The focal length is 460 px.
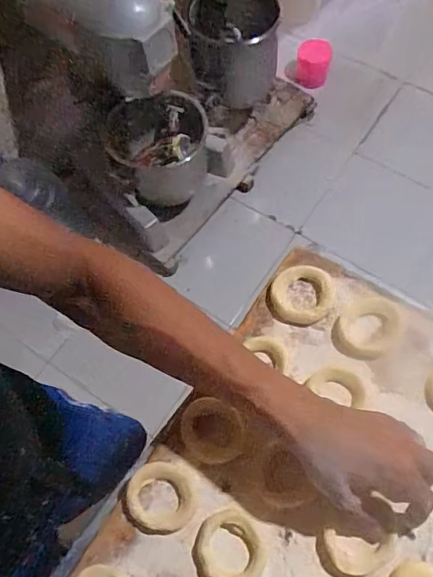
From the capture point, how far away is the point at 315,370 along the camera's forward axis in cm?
43.8

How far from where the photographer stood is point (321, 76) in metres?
1.73

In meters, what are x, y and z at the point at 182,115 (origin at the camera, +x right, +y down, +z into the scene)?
(-0.099, -0.506, 1.381)

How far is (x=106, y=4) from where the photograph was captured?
0.95m

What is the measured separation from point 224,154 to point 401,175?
2.315ft

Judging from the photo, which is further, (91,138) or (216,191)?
(216,191)

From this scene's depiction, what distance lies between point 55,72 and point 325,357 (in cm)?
110.3

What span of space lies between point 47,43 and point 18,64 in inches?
3.83

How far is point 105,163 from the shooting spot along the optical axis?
1.33 metres

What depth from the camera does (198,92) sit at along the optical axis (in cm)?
137.9

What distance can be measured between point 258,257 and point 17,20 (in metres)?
0.97

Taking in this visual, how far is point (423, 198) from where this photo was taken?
5.641ft

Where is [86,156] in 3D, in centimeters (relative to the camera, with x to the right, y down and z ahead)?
(-36.1, -36.9, 132.3)

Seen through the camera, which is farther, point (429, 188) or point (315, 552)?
point (429, 188)

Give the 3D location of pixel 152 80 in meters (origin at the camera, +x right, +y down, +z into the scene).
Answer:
(-0.144, -0.472, 1.078)

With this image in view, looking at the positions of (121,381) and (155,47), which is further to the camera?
(121,381)

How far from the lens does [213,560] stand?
37.0 cm

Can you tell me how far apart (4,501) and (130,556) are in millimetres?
191

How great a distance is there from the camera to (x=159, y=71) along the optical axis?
105.0 cm

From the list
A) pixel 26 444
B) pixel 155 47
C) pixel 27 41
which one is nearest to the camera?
pixel 26 444

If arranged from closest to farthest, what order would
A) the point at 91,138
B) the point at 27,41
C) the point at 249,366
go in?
the point at 249,366 → the point at 27,41 → the point at 91,138

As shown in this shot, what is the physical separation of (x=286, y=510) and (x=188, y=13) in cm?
128.2

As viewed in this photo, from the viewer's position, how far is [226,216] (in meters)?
1.65
